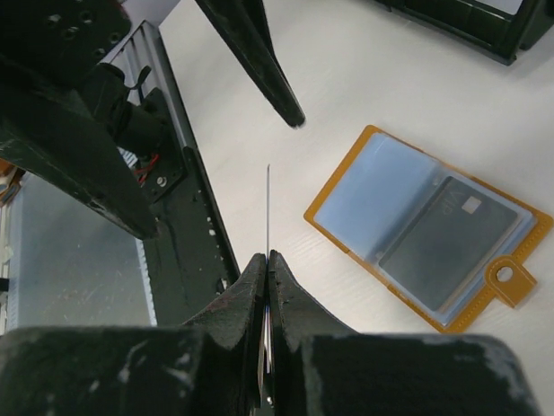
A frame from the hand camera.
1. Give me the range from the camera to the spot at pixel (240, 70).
45.8 centimetres
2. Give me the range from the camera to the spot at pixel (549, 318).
21.1 centimetres
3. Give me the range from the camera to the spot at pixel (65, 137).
11.9 centimetres
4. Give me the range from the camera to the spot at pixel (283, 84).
10.7 centimetres
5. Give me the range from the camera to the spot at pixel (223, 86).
47.1 centimetres
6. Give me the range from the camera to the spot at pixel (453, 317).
23.5 centimetres
